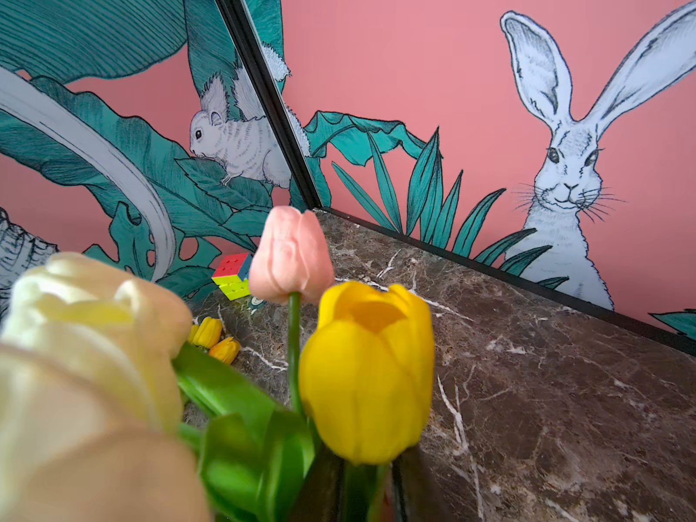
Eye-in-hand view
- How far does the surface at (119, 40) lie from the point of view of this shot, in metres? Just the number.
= 0.458
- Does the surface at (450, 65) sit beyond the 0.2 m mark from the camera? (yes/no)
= yes
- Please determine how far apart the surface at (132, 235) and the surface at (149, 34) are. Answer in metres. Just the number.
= 0.300
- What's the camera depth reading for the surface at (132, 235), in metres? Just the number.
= 0.538
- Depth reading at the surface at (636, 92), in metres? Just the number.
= 0.238
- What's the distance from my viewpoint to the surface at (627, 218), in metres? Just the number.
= 0.292
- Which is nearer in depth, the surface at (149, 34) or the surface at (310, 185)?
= surface at (149, 34)
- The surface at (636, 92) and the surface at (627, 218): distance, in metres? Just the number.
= 0.118
